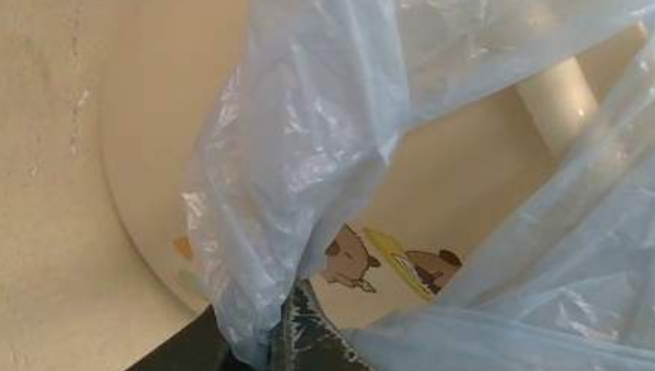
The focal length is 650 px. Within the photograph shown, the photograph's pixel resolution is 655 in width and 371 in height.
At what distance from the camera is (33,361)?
0.842ft

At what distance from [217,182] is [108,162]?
0.192 m

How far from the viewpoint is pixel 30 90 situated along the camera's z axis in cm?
27.8

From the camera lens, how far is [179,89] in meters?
0.221

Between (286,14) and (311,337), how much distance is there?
0.161ft

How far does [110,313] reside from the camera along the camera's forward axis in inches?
10.98

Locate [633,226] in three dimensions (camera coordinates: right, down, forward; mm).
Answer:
(54, 7, 115)

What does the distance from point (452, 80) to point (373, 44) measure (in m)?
0.016

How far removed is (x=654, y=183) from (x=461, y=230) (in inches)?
1.86

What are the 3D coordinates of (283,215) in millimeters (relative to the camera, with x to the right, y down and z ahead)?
(-7, 5, 100)

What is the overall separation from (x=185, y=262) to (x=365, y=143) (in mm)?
174

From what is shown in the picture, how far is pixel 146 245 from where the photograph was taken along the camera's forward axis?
0.275 metres

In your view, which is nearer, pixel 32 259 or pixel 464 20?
pixel 464 20

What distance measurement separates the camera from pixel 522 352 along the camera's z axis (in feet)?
0.383

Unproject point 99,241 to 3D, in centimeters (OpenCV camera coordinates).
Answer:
(-10.1, 2.4, 28.3)

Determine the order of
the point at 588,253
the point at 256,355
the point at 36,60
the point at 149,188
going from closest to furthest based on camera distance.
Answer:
the point at 256,355 < the point at 588,253 < the point at 149,188 < the point at 36,60

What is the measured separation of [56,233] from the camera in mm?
272

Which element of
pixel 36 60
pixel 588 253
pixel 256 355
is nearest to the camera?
pixel 256 355

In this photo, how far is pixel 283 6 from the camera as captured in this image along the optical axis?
9.8 cm

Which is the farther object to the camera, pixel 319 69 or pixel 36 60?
pixel 36 60

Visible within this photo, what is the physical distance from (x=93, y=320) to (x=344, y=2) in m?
0.222

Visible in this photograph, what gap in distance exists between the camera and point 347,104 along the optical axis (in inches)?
3.87

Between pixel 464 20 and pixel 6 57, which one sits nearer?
pixel 464 20
